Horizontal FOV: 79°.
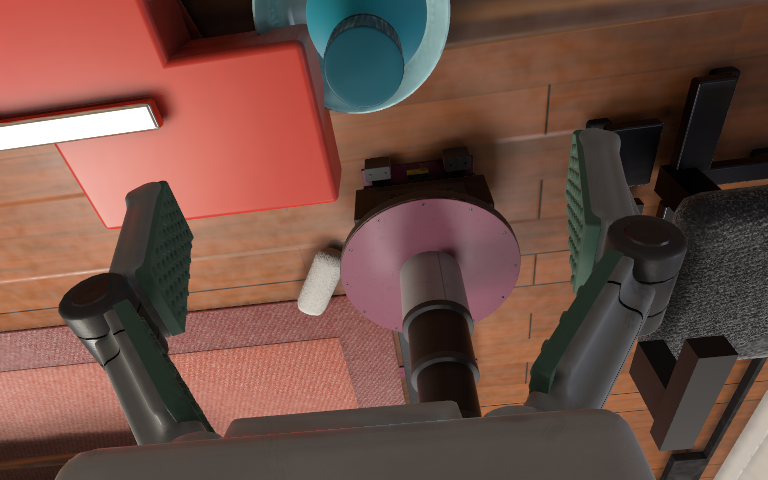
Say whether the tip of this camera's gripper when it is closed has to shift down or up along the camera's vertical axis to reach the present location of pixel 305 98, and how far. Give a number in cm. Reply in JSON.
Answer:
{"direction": "up", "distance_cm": 9.1}

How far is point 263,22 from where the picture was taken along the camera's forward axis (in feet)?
1.192

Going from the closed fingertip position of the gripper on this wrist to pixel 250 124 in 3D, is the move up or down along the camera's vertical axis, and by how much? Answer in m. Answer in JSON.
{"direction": "up", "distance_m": 0.074}

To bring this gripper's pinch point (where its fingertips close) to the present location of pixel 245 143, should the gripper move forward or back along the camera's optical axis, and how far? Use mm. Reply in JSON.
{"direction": "forward", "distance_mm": 223}

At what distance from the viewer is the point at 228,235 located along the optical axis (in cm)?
146.3

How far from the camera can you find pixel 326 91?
0.407 metres

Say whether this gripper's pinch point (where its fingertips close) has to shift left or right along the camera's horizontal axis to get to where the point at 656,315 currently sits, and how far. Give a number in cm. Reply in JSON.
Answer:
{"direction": "right", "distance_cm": 6.8}

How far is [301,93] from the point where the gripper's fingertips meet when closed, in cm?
22.7

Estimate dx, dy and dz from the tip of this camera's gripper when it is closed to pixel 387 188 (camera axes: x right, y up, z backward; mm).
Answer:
(14, 122, -1108)

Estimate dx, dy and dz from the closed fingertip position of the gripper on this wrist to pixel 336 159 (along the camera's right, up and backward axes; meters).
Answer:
(-0.039, 0.057, -0.272)

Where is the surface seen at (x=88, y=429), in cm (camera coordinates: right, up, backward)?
(-130.8, -83.9, -206.9)

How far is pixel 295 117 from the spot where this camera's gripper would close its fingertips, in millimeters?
234

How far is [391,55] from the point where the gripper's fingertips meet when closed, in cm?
5.8

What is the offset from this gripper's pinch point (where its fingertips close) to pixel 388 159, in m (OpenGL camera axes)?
(0.017, 0.205, -1.131)

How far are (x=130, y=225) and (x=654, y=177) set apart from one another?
4.949 feet

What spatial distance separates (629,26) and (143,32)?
114.4 cm

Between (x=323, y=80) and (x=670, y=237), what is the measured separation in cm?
36.1

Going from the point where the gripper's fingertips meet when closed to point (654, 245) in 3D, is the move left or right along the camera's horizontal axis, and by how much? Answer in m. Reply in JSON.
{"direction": "right", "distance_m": 0.062}

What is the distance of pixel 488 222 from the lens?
113.0cm

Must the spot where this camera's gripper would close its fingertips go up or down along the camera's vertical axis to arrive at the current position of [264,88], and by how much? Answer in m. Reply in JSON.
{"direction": "up", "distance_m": 0.097}
